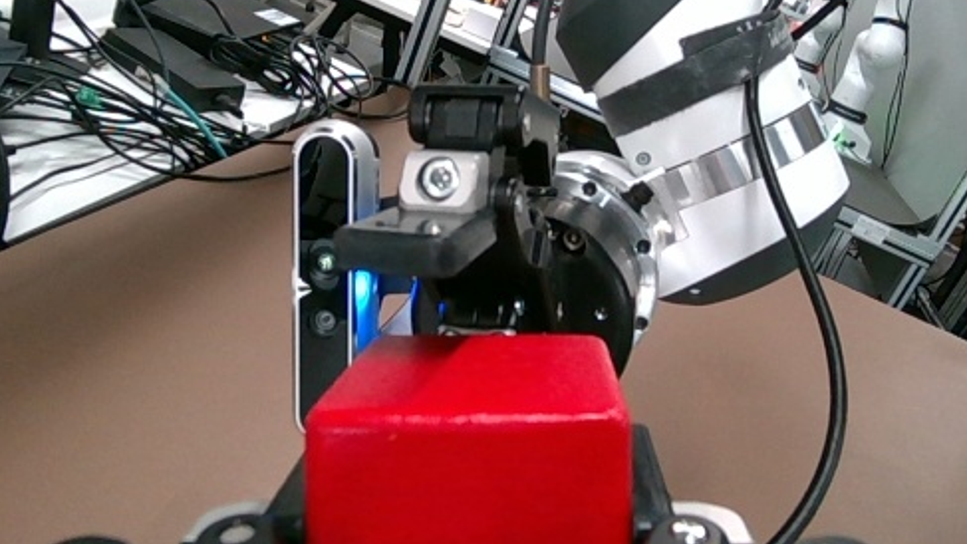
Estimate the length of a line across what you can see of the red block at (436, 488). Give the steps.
True size ≈ 4.7 cm
Edge pixels: (306, 488), (630, 488)
Size in pixels = 630 - 306 = 324 px
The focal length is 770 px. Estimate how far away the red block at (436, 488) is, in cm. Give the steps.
Distance = focal length · true size / size in pixels = 770 · 4.7 / 324 = 11.2 cm
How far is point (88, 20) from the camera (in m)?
1.080
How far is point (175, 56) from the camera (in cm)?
101.7
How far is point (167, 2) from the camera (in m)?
1.121
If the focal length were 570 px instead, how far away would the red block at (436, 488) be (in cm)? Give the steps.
Distance = focal length · true size / size in pixels = 570 · 4.7 / 324 = 8.3 cm
